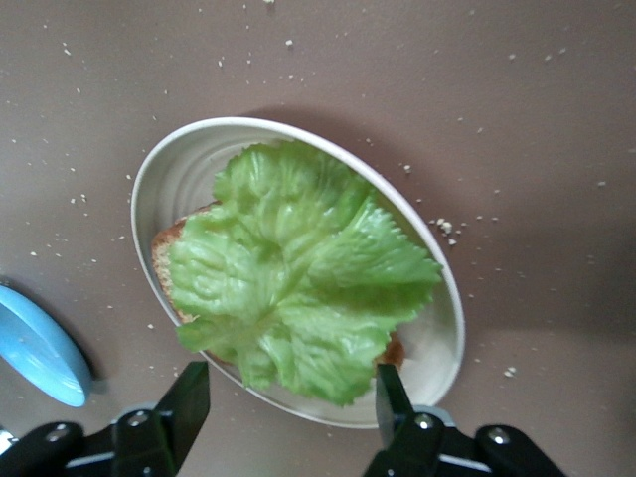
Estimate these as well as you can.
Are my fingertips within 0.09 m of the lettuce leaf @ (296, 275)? Yes
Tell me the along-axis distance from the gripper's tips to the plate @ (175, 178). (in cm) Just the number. 5.8
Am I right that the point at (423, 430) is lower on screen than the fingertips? Yes
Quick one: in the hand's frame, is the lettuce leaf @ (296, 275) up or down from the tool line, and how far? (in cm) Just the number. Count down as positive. -4.2
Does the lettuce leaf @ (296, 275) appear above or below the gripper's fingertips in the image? Above
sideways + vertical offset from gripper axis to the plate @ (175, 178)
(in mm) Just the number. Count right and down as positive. (-68, -88)
